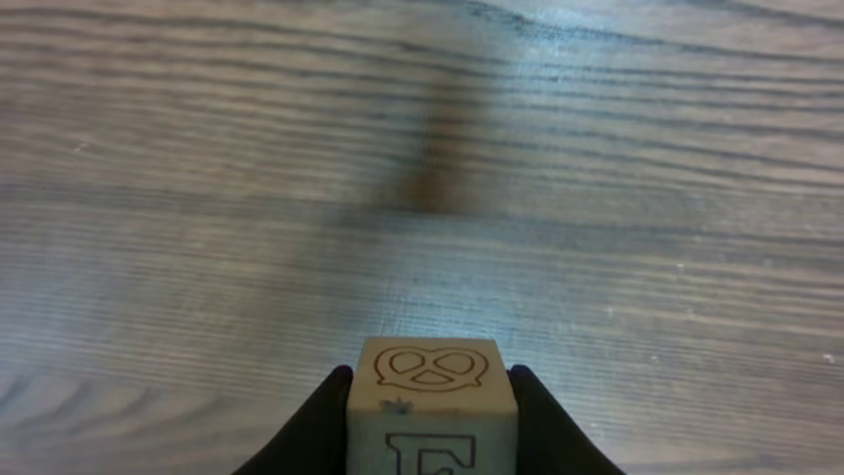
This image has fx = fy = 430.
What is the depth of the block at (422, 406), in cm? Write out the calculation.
Physical size ≈ 3.0 cm
Edges: (347, 406), (516, 406)
Size in the image = 516 - 347 = 169 px
Distance from the camera = focal length · physical size / size in the image = 430 · 3.0 / 169 = 7.6 cm
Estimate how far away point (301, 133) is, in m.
0.15
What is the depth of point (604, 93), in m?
0.14
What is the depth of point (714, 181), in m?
0.14
